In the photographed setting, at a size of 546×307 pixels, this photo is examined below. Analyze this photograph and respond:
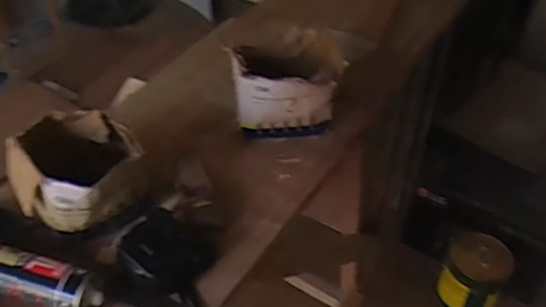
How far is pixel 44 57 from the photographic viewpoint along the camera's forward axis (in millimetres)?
2093

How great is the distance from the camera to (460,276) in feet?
4.648

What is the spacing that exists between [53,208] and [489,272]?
3.749 ft

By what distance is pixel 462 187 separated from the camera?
4.672ft

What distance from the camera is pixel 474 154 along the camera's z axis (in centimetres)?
143.4

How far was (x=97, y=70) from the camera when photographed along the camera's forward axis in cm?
212.9

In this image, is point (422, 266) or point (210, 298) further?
point (422, 266)

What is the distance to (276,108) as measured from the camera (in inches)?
28.76

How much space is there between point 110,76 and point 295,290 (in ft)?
3.742

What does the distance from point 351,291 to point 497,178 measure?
51.5 centimetres

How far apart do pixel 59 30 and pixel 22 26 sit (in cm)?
33.6

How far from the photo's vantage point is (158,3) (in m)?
2.395

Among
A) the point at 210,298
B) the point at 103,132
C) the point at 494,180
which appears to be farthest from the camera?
the point at 494,180

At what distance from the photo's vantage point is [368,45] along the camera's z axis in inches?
36.36

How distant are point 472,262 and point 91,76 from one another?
1.447 metres

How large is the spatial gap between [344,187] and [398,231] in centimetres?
58.5

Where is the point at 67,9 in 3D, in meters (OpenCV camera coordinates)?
(-0.922, -0.648, 2.602)

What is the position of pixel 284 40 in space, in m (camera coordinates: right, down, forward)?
(0.016, -0.156, 0.799)

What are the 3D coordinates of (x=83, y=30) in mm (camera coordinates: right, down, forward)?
(-730, -475, 2230)

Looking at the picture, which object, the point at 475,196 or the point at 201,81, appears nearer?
the point at 201,81

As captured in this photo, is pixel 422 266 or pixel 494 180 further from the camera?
pixel 422 266

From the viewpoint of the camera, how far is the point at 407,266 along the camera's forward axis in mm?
1572

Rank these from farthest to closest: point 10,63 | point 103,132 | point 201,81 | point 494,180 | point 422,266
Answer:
1. point 10,63
2. point 422,266
3. point 494,180
4. point 201,81
5. point 103,132
